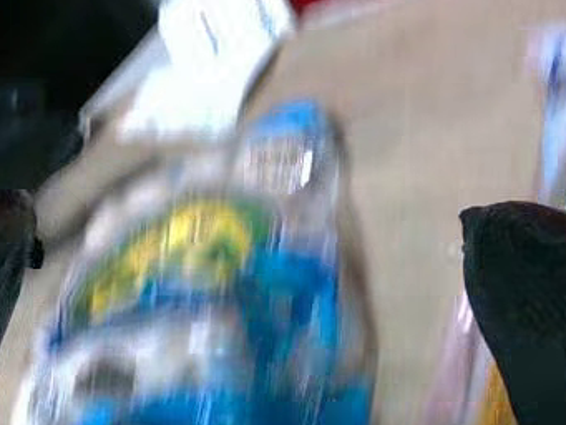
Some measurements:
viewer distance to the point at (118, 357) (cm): 17.2
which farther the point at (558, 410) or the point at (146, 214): point at (146, 214)
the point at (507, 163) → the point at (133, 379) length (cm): 11.1
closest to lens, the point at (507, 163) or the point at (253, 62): point at (507, 163)
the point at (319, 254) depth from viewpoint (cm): 17.7
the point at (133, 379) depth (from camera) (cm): 16.7
